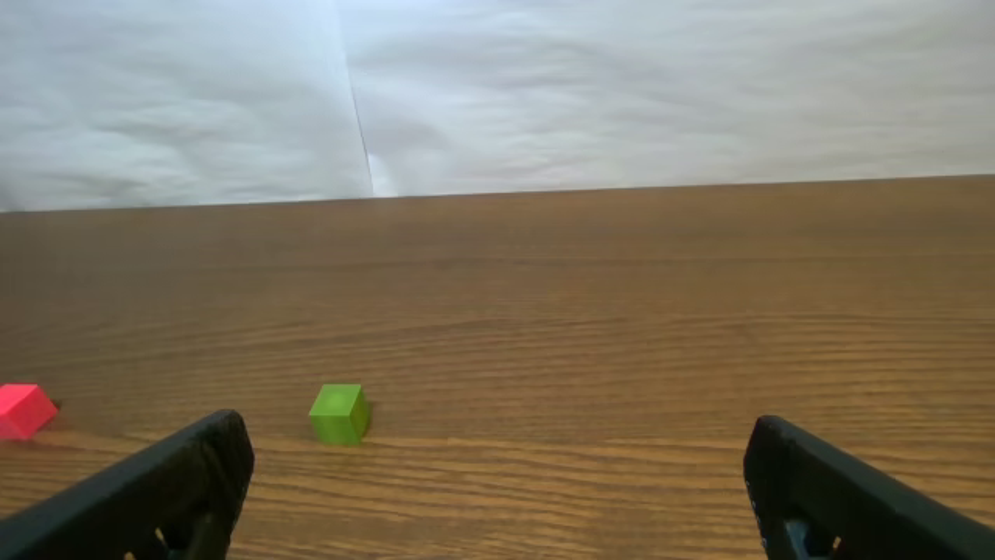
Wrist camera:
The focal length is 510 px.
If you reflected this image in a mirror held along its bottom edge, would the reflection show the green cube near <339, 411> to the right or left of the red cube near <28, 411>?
right

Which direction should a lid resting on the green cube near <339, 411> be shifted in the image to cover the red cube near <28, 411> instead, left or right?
left

